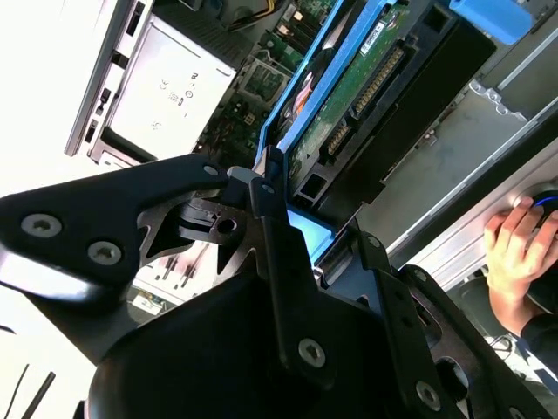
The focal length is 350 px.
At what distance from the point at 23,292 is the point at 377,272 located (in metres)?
0.087

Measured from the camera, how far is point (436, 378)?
3.02 inches

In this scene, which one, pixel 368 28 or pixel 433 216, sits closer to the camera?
pixel 368 28

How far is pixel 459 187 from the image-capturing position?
33.4cm

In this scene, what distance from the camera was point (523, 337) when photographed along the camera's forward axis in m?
0.730

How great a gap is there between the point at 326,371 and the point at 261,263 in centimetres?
3.0

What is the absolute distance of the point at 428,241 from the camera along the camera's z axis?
362 millimetres

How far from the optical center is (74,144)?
32.2 centimetres

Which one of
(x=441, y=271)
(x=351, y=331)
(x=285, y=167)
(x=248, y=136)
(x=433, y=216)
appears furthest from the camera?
(x=441, y=271)

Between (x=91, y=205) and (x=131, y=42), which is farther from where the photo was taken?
(x=131, y=42)

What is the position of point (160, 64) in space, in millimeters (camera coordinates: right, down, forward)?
(-100, -122, 292)

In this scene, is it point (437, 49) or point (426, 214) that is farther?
point (426, 214)

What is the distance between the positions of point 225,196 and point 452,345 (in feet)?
0.271

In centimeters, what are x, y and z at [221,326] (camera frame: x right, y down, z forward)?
(-1.1, 2.4, 7.0)

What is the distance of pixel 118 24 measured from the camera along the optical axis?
0.266 meters

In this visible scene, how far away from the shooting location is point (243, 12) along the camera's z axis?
1.312ft

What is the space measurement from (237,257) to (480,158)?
31.6cm

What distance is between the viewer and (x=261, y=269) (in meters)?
0.085

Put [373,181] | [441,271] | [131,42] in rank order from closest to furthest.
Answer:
[373,181]
[131,42]
[441,271]

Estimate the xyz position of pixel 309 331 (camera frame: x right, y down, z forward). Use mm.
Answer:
(7, 25, 71)

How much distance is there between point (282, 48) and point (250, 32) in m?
0.043

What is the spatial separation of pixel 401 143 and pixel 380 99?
0.057 ft

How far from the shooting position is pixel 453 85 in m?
0.106
